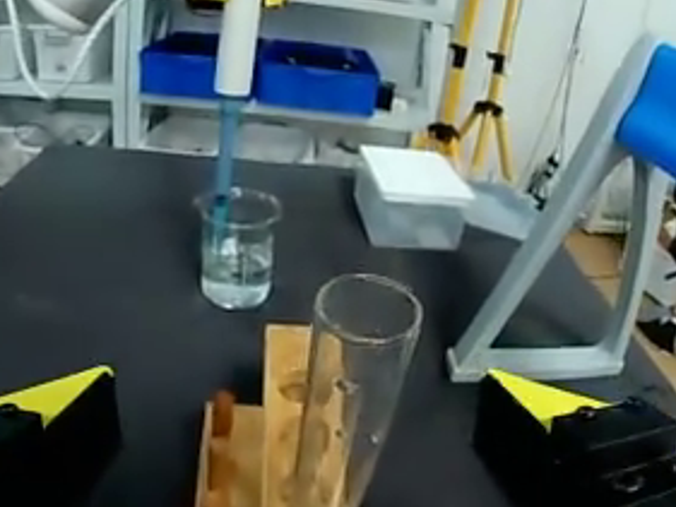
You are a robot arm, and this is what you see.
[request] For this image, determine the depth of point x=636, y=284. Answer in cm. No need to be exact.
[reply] 34 cm
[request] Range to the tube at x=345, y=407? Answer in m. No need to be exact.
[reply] 0.10 m
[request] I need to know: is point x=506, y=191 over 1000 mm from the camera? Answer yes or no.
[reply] No
